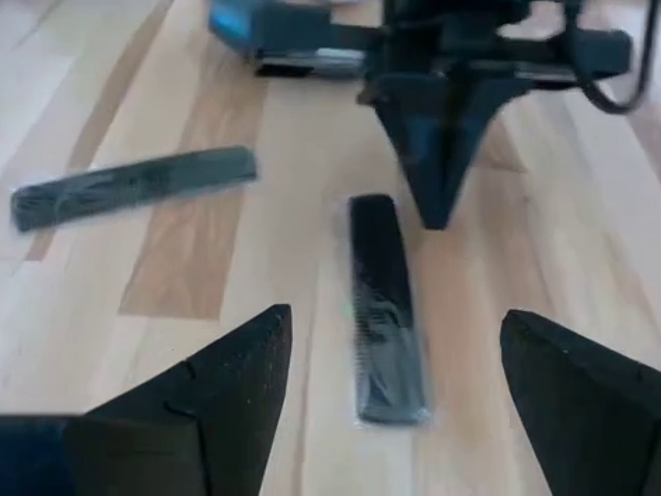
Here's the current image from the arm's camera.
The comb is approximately 3 cm in width.
